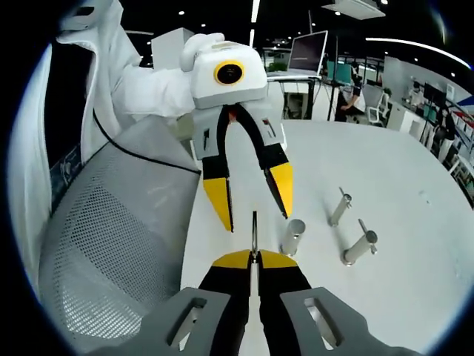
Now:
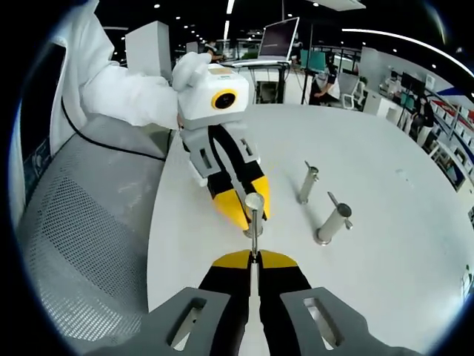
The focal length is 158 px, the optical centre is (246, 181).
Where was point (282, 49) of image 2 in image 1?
[312, 63]
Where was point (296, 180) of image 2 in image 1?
[329, 204]
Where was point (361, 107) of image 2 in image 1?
[385, 120]
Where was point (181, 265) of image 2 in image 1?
hidden
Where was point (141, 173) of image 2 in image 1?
[175, 185]
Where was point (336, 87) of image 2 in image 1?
[362, 100]
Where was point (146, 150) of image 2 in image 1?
[181, 162]
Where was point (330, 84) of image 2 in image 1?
[356, 96]
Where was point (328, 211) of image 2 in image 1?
[357, 236]
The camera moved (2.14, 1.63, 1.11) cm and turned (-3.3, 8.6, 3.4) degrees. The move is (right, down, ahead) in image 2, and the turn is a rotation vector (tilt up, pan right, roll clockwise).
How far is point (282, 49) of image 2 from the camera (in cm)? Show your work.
Same point in image 1: (312, 63)
Lens distortion: too large to triangulate
Estimated depth ~ 50.5 cm
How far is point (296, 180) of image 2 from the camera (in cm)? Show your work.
Same point in image 1: (329, 204)
Lens distortion: too large to triangulate
Estimated depth ~ 25.9 cm
